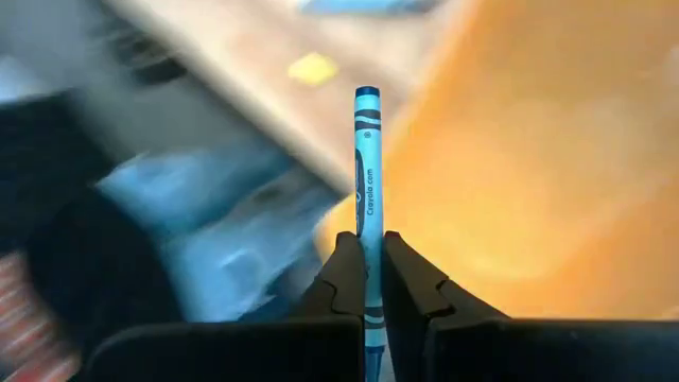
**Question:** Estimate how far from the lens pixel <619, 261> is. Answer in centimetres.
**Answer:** Depth: 20.3 centimetres.

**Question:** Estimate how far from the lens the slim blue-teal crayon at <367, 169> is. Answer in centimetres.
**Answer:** Depth: 9.9 centimetres.

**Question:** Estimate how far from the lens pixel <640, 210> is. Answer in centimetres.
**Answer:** Depth: 18.7 centimetres.

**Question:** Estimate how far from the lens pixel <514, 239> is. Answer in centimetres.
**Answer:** Depth: 23.0 centimetres.

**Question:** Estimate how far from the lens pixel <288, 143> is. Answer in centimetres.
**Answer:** Depth: 30.9 centimetres.

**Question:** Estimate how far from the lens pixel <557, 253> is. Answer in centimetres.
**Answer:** Depth: 21.8 centimetres.

